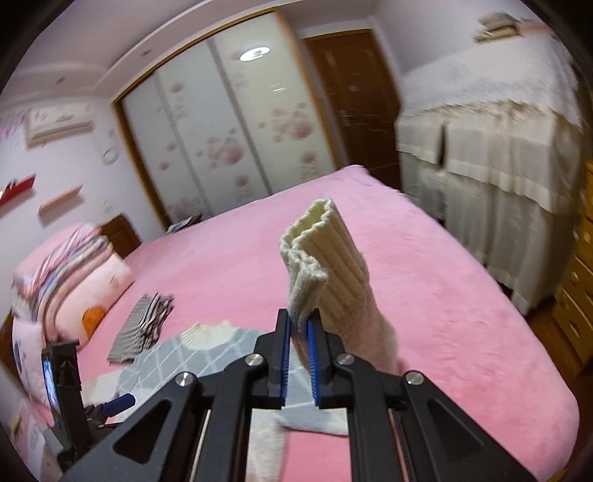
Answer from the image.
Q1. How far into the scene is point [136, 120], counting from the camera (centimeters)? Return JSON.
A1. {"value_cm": 176.2}

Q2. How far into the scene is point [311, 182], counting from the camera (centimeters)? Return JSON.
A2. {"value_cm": 144.2}

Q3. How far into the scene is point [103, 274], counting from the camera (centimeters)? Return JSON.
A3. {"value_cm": 88.2}

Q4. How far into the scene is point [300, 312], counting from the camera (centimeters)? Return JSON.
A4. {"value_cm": 11.0}

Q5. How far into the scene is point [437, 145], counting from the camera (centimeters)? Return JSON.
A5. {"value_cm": 101.1}

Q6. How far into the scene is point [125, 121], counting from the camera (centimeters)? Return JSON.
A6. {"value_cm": 173.2}

